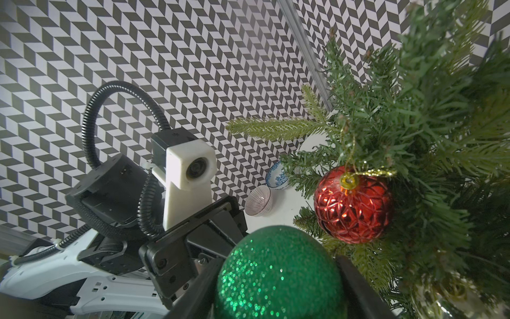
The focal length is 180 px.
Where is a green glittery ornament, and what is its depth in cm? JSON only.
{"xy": [279, 278], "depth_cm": 6.7}
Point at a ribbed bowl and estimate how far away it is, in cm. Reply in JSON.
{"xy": [257, 206], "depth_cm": 65.2}
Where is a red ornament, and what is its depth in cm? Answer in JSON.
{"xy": [353, 203], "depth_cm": 11.7}
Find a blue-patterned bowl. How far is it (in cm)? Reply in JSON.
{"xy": [277, 180], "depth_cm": 69.3}
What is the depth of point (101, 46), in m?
0.447
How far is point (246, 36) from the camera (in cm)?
59.3
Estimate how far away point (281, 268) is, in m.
0.069
